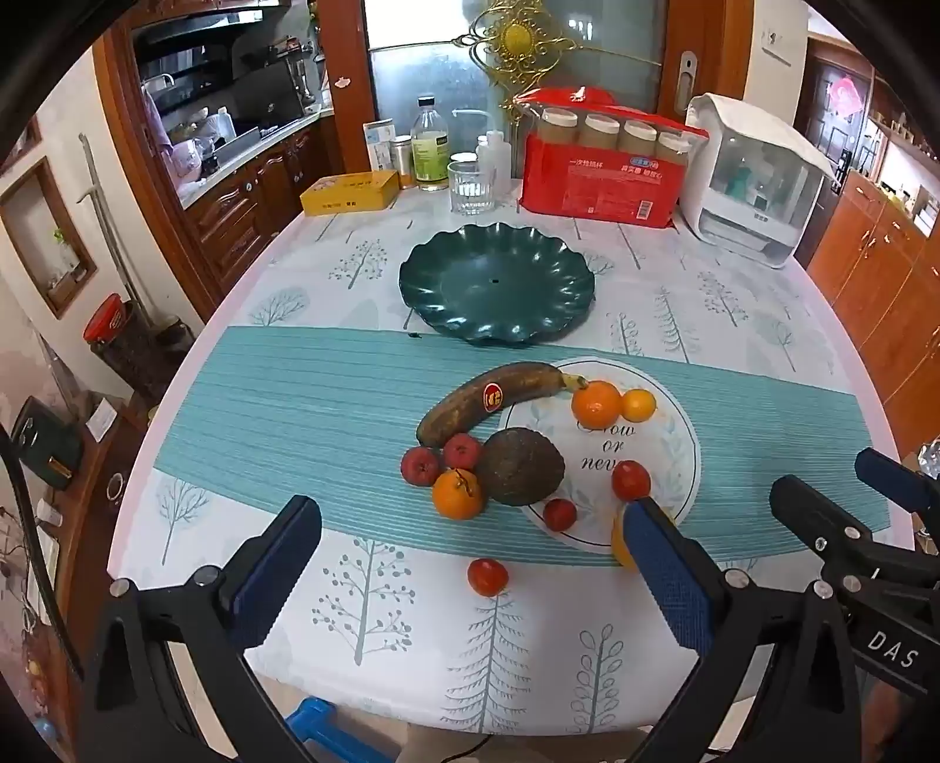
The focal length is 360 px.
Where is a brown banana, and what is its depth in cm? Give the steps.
Position in the image: (514, 382)
Opposite edges: (417, 428), (558, 369)
Span in pixels = sqrt((558 - 417)**2 + (428 - 369)**2) = 153 px
True span ~ 13.9 cm
Distance = focal length * true span / span in pixels = 360 * 13.9 / 153 = 32.7 cm
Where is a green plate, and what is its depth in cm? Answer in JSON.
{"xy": [500, 282], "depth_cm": 44.4}
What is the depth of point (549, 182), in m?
0.508
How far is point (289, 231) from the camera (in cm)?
58.5
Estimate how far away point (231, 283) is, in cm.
124.8
